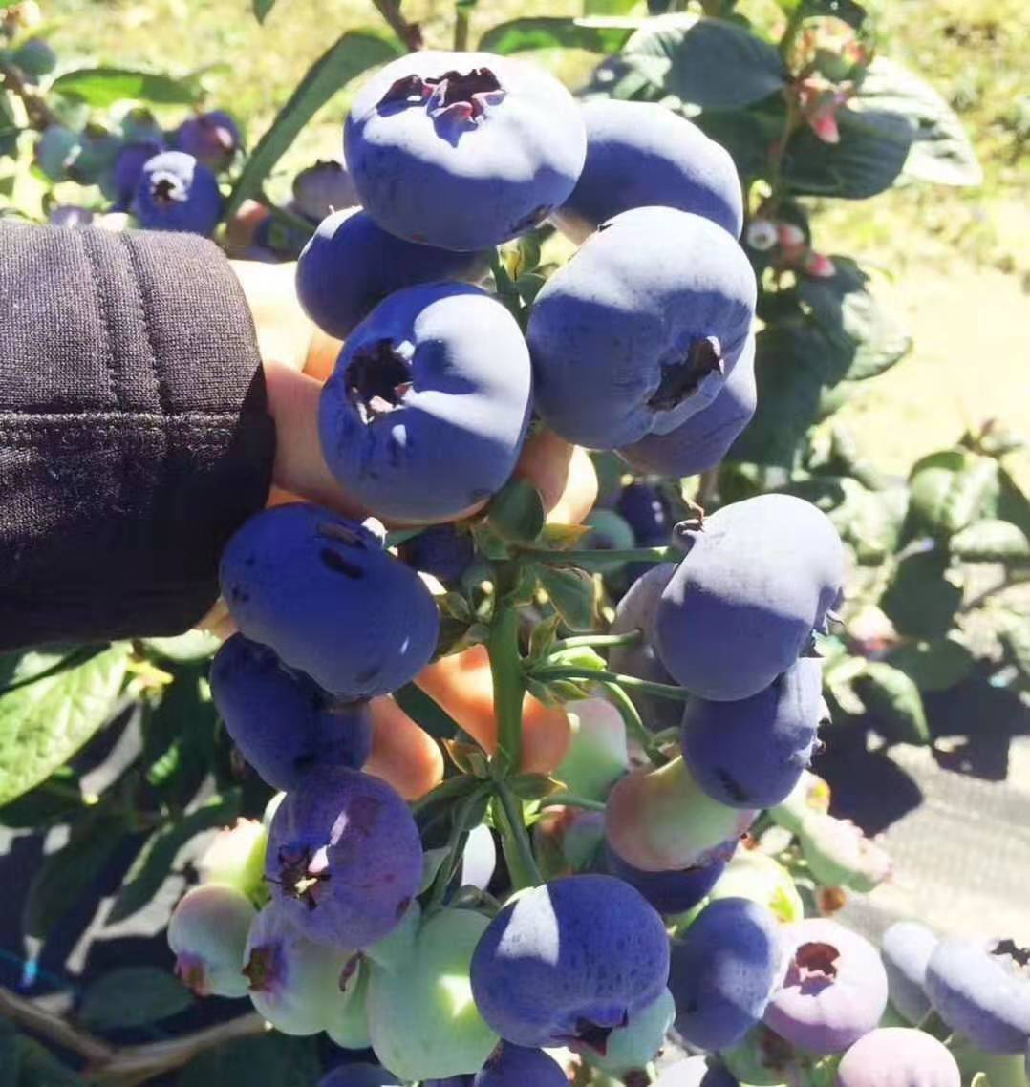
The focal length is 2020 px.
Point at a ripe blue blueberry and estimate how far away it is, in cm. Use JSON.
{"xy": [463, 148], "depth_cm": 20.2}
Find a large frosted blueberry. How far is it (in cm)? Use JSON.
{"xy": [639, 328], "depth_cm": 20.1}
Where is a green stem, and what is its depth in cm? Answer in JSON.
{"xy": [505, 687], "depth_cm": 23.9}
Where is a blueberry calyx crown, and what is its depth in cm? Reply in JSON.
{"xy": [448, 94], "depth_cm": 20.6}
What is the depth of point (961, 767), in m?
0.461
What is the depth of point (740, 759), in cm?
23.1
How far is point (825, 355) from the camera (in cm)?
42.5
